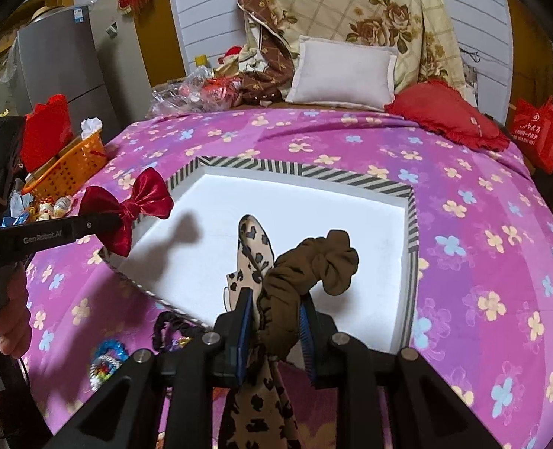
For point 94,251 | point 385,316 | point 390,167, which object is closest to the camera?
point 385,316

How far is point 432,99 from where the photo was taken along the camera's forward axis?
18.97 inches

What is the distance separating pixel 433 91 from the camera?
50.1 cm

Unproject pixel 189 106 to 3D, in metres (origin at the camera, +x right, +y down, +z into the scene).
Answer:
(-0.373, -0.517, 0.843)

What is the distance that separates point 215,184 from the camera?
0.340m

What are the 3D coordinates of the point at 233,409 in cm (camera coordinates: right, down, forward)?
(-1.8, 7.6, 7.0)

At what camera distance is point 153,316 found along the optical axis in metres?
0.190

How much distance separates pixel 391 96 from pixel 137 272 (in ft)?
2.909

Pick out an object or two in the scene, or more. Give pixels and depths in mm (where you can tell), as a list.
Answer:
- pink flowered bed [486,242]
- striped white tray [412,220]: 204 mm
- brown leopard scrunchie [304,272]: 115 mm
- striped-rimmed white tray [319,172]: 282 mm
- leopard-print scrunchie [282,280]: 112 mm

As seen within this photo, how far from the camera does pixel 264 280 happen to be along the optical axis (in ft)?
0.372

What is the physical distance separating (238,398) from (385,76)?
0.965 metres

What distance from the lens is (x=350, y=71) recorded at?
26.51 inches

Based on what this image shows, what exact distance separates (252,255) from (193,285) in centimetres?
11.8

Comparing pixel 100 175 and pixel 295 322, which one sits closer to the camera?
pixel 295 322

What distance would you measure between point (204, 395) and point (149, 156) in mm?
594

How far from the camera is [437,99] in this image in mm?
473

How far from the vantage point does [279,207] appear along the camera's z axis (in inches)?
11.15

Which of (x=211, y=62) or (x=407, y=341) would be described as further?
(x=211, y=62)
